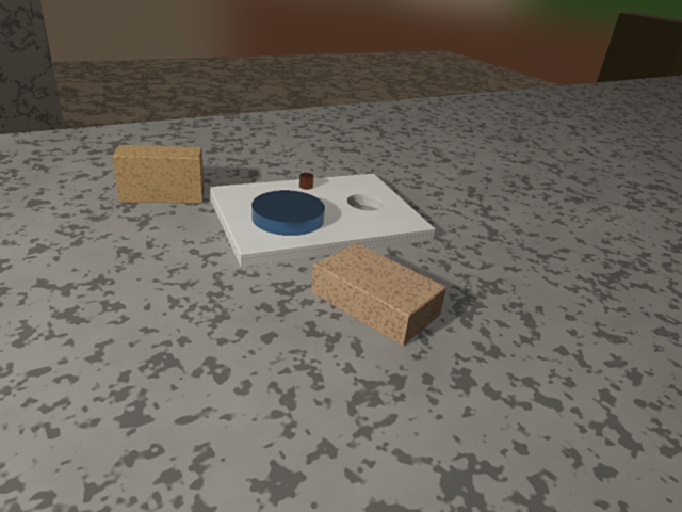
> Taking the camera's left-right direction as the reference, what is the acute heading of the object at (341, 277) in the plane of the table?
approximately 40°
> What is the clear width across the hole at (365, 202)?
approximately 3cm
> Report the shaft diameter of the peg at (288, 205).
approximately 5cm
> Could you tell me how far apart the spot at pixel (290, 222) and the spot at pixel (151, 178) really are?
approximately 12cm
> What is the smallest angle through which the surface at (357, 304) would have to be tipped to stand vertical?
approximately 0°
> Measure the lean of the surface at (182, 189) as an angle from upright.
approximately 0°
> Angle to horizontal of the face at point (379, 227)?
approximately 0°
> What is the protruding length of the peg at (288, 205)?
approximately 1cm
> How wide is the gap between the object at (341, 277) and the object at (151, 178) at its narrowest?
approximately 14cm
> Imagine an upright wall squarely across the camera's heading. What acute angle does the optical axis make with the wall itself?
approximately 59°
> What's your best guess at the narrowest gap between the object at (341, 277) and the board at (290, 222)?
approximately 2cm
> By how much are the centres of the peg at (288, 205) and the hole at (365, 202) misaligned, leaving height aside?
approximately 7cm
